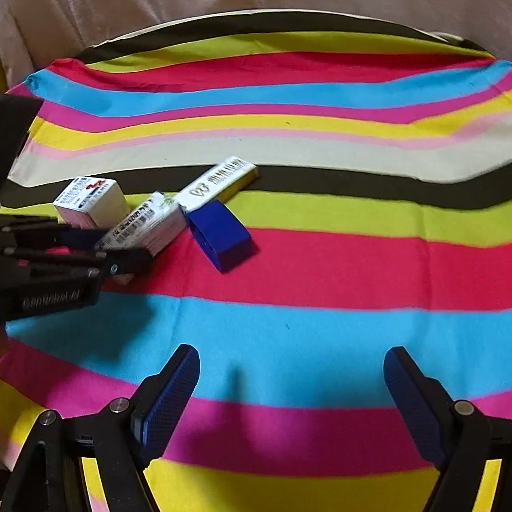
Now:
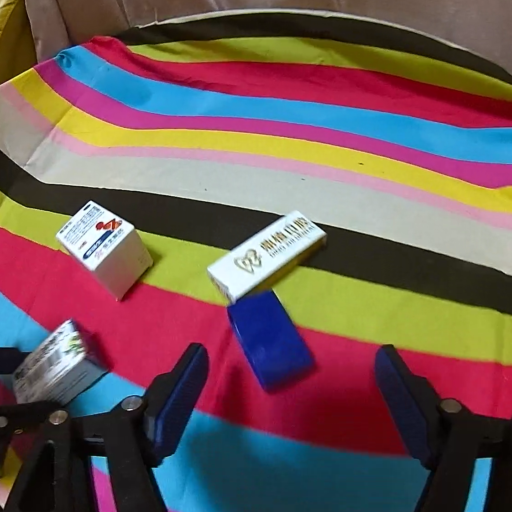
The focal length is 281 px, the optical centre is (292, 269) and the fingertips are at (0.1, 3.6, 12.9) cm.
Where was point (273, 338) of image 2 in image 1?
[220, 226]
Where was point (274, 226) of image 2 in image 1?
[217, 167]
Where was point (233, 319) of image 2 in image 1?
[192, 220]
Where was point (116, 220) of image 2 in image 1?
[101, 180]
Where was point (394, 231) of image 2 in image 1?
[316, 161]
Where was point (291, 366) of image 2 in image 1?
[235, 241]
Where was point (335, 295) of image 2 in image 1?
[268, 204]
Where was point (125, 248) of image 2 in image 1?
[110, 196]
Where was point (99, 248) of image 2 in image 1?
[91, 198]
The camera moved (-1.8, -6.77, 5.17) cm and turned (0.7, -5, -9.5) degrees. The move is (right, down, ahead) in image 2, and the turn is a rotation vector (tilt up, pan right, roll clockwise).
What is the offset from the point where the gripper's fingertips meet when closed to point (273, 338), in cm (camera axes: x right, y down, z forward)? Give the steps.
In image 1: (220, 226)
Lens distortion: small
Without the rotation = (220, 226) rotated by (-0.7, 5, 9.5) degrees = (253, 221)
Disparity in y = 221 - 338 = -117 px
Pixels from centre = 221 - 269 = -48 px
Depth = (focal length × move down - pixels from centre × move ahead) / disparity = (281 × (-6.77) - (-48) × 5.17) / (-117) = (-1902.37 - (-248.16)) / (-117) = -1654.21 / (-117) = 14.1 cm
Right of the camera = (x - centre x) × depth / focal length = (273 - 292) × 14.1 / 281 = -1.0 cm
Down from the camera = (y - centre y) × depth / focal length = (338 - 269) × 14.1 / 281 = 3.5 cm
From the fingertips = (right, down, depth) - fingertips = (-1.0, 3.5, 14.1) - (0.1, 3.6, 12.9) = (-1.1, -0.1, 1.2) cm
Between the fingers? maybe
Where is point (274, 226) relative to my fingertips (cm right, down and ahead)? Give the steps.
In image 1: (217, 167)
Lens distortion: too large to triangulate
Estimated depth ≈ 18.7 cm
Right of the camera = (x - centre x) × depth / focal length = (274 - 292) × 18.7 / 281 = -1.2 cm
Down from the camera = (y - centre y) × depth / focal length = (226 - 269) × 18.7 / 281 = -2.9 cm
From the fingertips = (right, down, depth) - fingertips = (-1.2, -2.9, 18.7) - (0.1, 3.6, 12.9) = (-1.3, -6.5, 5.8) cm
Between the fingers? no
